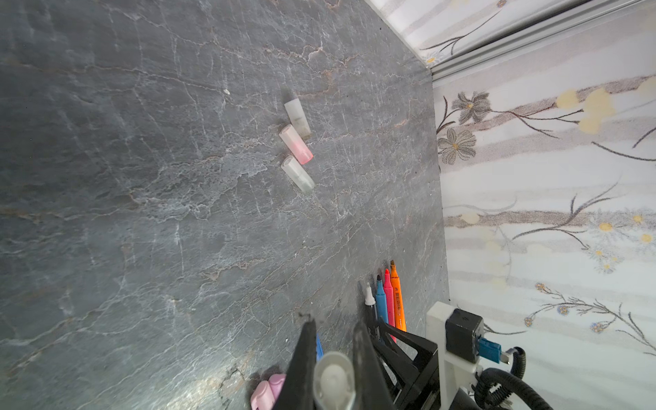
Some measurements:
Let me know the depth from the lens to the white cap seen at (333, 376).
Around 6.5 cm.
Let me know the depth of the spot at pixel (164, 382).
Around 14.1 cm.
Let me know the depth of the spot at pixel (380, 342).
Around 28.8 cm.
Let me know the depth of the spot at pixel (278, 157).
Around 21.7 cm.
